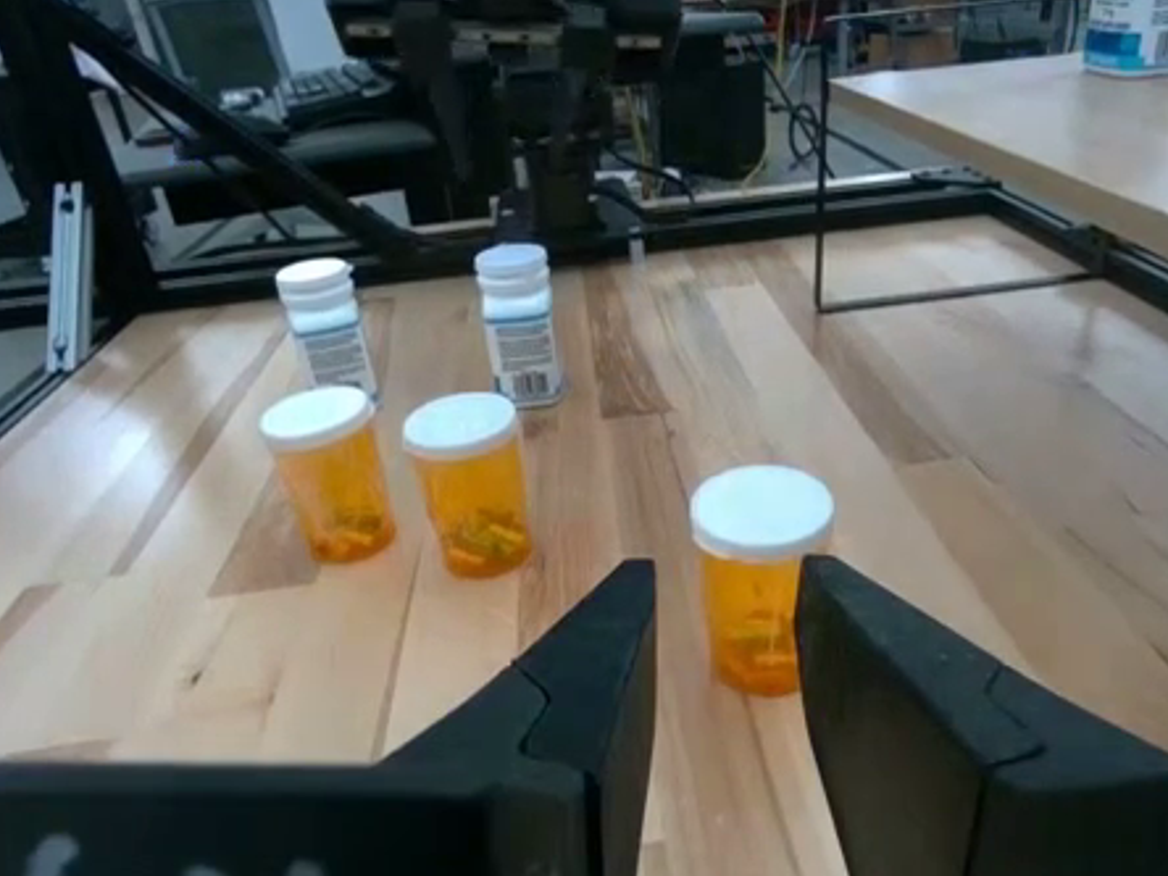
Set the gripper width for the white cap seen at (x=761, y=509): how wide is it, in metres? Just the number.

0.044

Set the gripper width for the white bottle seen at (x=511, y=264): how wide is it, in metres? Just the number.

0.036

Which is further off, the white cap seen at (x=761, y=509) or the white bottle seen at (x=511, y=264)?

white bottle

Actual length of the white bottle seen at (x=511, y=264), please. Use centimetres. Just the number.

9.0

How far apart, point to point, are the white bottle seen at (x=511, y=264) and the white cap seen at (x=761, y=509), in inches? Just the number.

9.8

